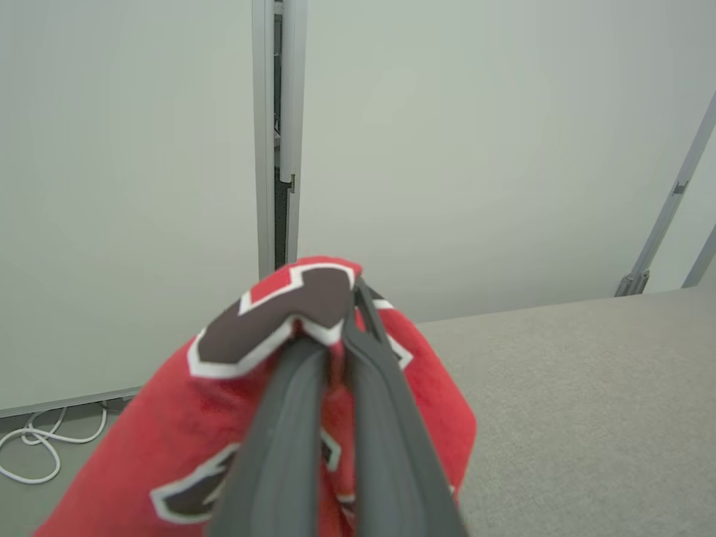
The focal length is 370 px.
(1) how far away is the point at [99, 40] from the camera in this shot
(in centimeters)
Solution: ~43.3 centimeters
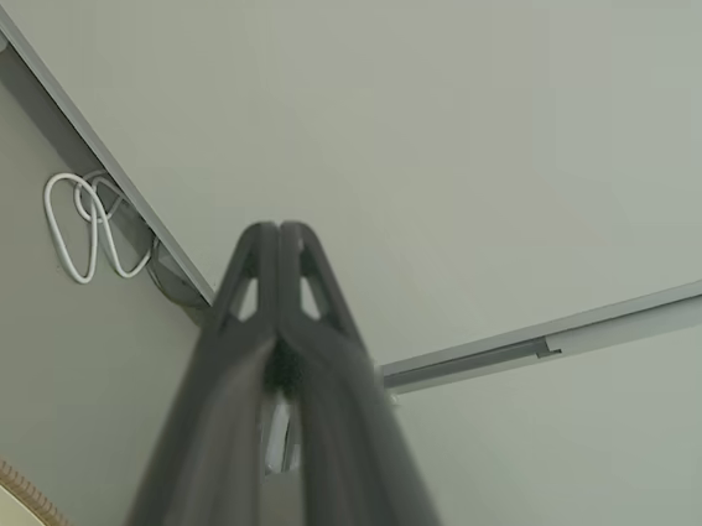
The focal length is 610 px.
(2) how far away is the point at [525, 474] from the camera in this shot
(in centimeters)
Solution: ~111.7 centimeters
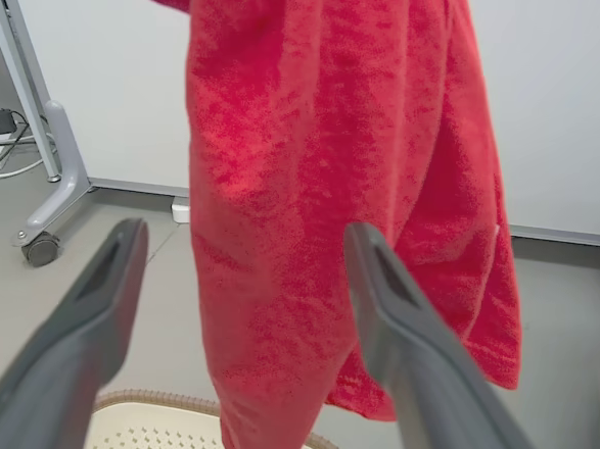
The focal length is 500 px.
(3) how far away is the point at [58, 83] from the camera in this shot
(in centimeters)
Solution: ~82.7 centimeters
